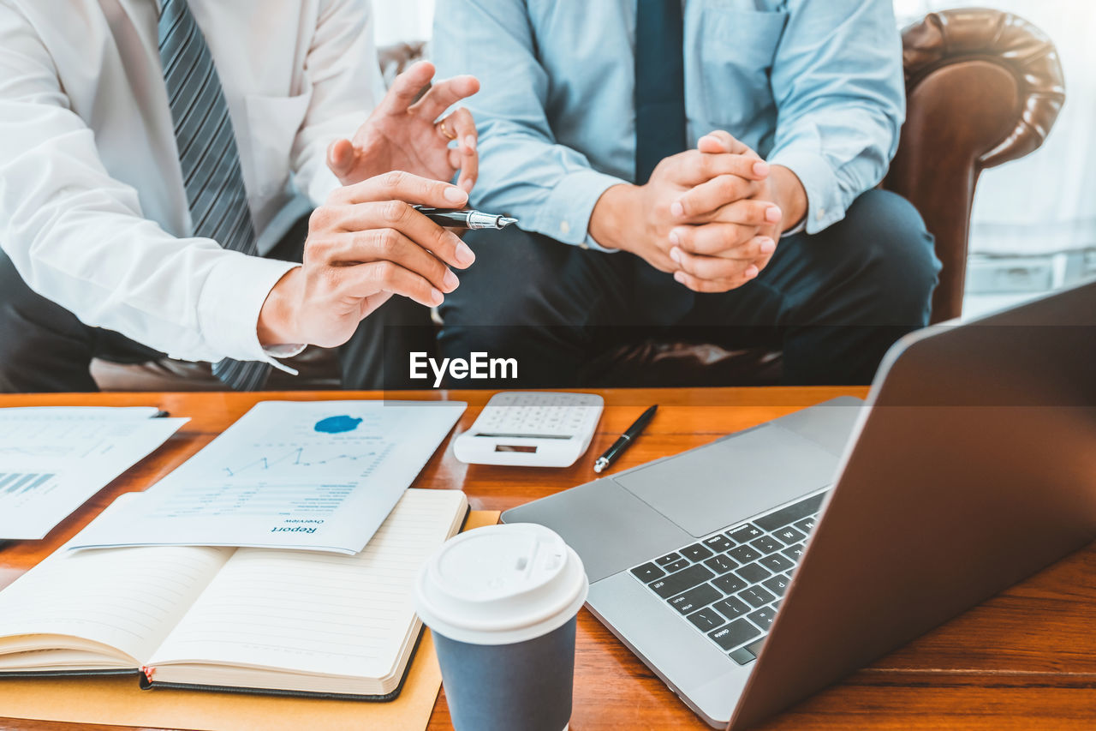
**Question:** quick check: the white plastic cup lid seen at (501, 584) or the laptop keyboard seen at (735, 577) closer to cam?
**Answer:** white plastic cup lid

**Question:** Does the lined notebook page seen at (319, 599) or the paper coffee cup seen at (505, 625) sit farther from the camera?
**Answer:** lined notebook page

**Question:** Determine the length of the lined notebook page seen at (319, 599). Give it in centimetres. Just the number.
**Answer:** 22.0

**Question:** What is the real-world size of the paper coffee cup seen at (505, 625) at its longest (centimetres)? Just the number.
**Answer:** 9.5

**Question:** Please tell me how long the white plastic cup lid seen at (501, 584) is. Give it in centimetres. Just the number.
**Answer:** 7.9

